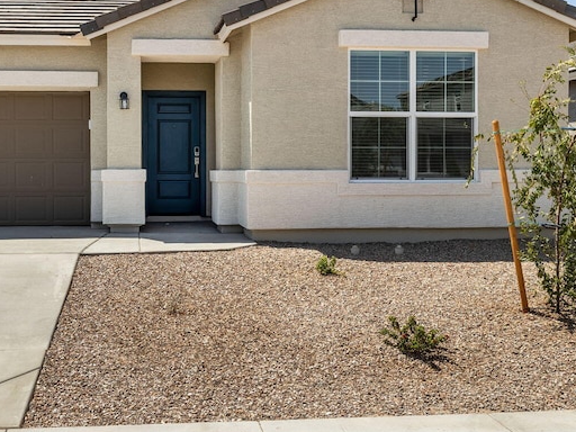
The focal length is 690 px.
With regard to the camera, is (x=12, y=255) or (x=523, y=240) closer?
(x=12, y=255)

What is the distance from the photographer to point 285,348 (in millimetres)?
5627

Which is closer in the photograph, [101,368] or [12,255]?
[101,368]

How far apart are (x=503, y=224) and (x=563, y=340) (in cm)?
459

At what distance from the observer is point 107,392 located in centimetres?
471

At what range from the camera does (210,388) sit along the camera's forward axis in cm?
485

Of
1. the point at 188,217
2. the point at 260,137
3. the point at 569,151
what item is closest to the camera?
the point at 569,151

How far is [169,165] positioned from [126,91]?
1892 mm

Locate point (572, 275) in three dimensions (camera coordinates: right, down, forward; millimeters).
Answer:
(2481, 507, 6642)

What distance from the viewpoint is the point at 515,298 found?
723 cm

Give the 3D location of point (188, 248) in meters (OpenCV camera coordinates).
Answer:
(-1.32, 0.42, 9.07)

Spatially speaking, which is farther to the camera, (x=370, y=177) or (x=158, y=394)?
(x=370, y=177)

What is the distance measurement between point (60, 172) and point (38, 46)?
2093 mm

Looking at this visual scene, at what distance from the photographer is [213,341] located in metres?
5.70

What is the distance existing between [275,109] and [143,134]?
118 inches

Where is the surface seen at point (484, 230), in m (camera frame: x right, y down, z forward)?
(2.78, 0.18, 10.54)

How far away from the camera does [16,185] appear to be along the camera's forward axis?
11.0m

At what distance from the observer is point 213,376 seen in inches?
199

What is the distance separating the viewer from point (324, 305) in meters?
6.83

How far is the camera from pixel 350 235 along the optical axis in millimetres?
10152

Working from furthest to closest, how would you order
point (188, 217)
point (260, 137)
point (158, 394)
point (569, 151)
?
point (188, 217) > point (260, 137) > point (569, 151) > point (158, 394)

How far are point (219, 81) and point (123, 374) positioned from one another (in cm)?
656

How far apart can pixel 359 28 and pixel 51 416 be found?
7.18 meters
